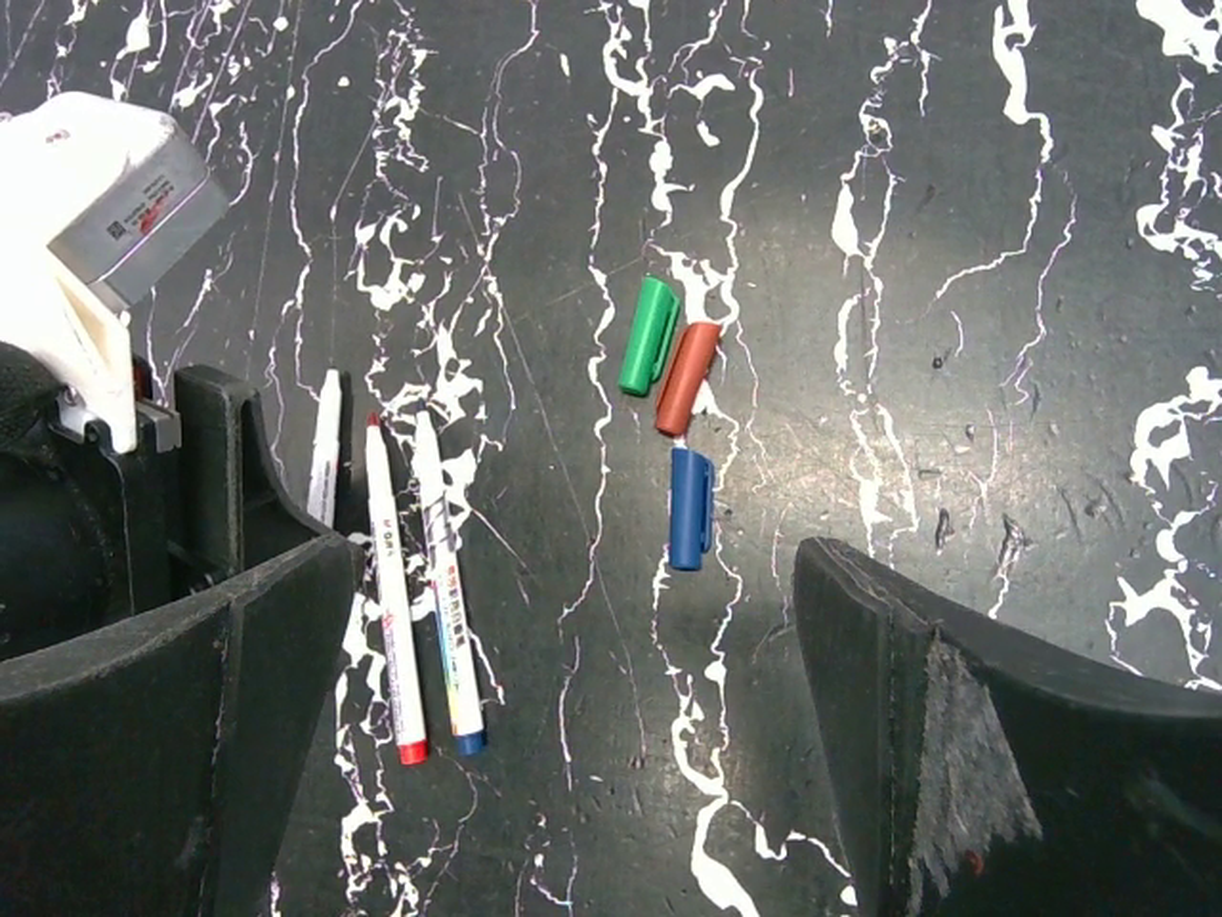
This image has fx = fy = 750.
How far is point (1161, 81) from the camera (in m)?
0.252
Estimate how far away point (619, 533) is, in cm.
27.5
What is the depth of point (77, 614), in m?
0.180
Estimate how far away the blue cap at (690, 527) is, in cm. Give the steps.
Actual span ≈ 4.1 cm
Edge pixels: (690, 570), (692, 452)
Span in the image = sqrt((692 - 690)^2 + (570 - 452)^2) = 118 px
Depth = focal length * actual span / span in the image = 750 * 4.1 / 118 = 26.1 cm
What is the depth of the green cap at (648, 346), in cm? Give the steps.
Actual span ≈ 4.3 cm
Edge pixels: (636, 397), (664, 282)
Span in the image = sqrt((664 - 636)^2 + (397 - 282)^2) = 118 px
Depth = focal length * actual span / span in the image = 750 * 4.3 / 118 = 27.3 cm
